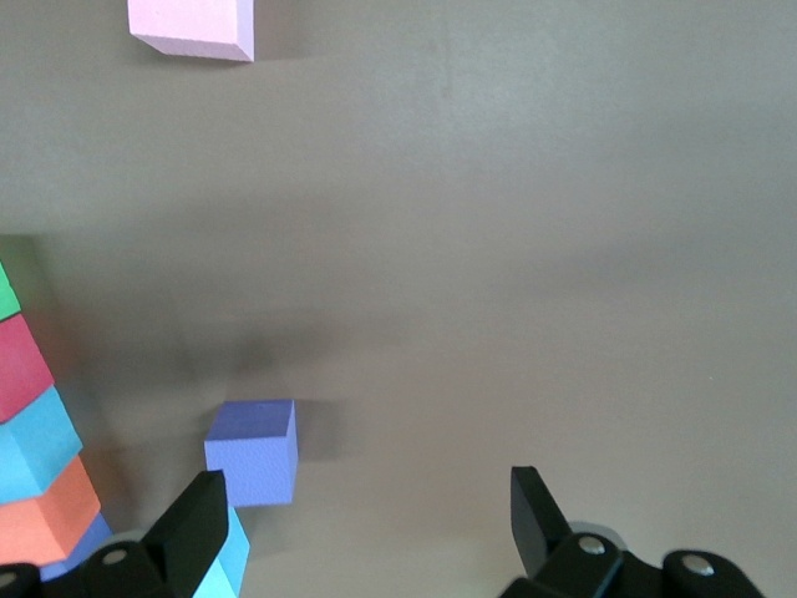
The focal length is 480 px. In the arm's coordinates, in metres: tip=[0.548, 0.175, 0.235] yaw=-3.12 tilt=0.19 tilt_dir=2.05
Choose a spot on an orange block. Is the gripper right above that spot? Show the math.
Orange block: pixel (42, 528)
Spot straight below the gripper: (359, 291)
Error right in the picture ≈ -0.242 m
Error up in the picture ≈ -0.159 m
Picture right, in the arm's axes = (cos(yaw), sin(yaw)) = (cos(-3.12), sin(-3.12)) = (-1.000, -0.022)
Picture up, in the arm's axes = (-sin(yaw), cos(yaw)) = (0.022, -1.000)
Move = error right × picture right + error up × picture up = -0.242 × (-1.000, -0.022) + (-0.159) × (0.022, -1.000) = (0.239, 0.164) m
Goal = tip + move = (0.548, 0.175) + (0.239, 0.164) = (0.787, 0.339) m
Distance to move = √(0.239² + 0.164²) = 0.290 m
Lined up (within 0.02 m)? 0.290 ≥ 0.02, so no
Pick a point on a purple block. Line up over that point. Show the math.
Purple block: pixel (250, 442)
Spot straight below the gripper: (359, 291)
Error right in the picture ≈ -0.084 m
Error up in the picture ≈ -0.097 m
Picture right, in the arm's axes = (cos(yaw), sin(yaw)) = (cos(-3.12), sin(-3.12)) = (-1.000, -0.022)
Picture up, in the arm's axes = (-sin(yaw), cos(yaw)) = (0.022, -1.000)
Move = error right × picture right + error up × picture up = -0.084 × (-1.000, -0.022) + (-0.097) × (0.022, -1.000) = (0.082, 0.099) m
Goal = tip + move = (0.548, 0.175) + (0.082, 0.099) = (0.630, 0.274) m
Distance to move = √(0.082² + 0.099²) = 0.129 m
Already lined up (within 0.02 m)? 0.129 ≥ 0.02, so no
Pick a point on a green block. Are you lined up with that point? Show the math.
Green block: pixel (9, 305)
Spot straight below the gripper: (359, 291)
Error right in the picture ≈ -0.260 m
Error up in the picture ≈ 0.003 m
Picture right, in the arm's axes = (cos(yaw), sin(yaw)) = (cos(-3.12), sin(-3.12)) = (-1.000, -0.022)
Picture up, in the arm's axes = (-sin(yaw), cos(yaw)) = (0.022, -1.000)
Move = error right × picture right + error up × picture up = -0.260 × (-1.000, -0.022) + 0.003 × (0.022, -1.000) = (0.260, 0.003) m
Goal = tip + move = (0.548, 0.175) + (0.260, 0.003) = (0.808, 0.178) m
Distance to move = √(0.260² + 0.003²) = 0.260 m
Lined up (within 0.02 m)? 0.260 ≥ 0.02, so no
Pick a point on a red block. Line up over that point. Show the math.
Red block: pixel (26, 376)
Spot straight below the gripper: (359, 291)
Error right in the picture ≈ -0.252 m
Error up in the picture ≈ -0.051 m
Picture right, in the arm's axes = (cos(yaw), sin(yaw)) = (cos(-3.12), sin(-3.12)) = (-1.000, -0.022)
Picture up, in the arm's axes = (-sin(yaw), cos(yaw)) = (0.022, -1.000)
Move = error right × picture right + error up × picture up = -0.252 × (-1.000, -0.022) + (-0.051) × (0.022, -1.000) = (0.251, 0.057) m
Goal = tip + move = (0.548, 0.175) + (0.251, 0.057) = (0.799, 0.232) m
Distance to move = √(0.251² + 0.057²) = 0.257 m
Already lined up (within 0.02 m)? 0.257 ≥ 0.02, so no
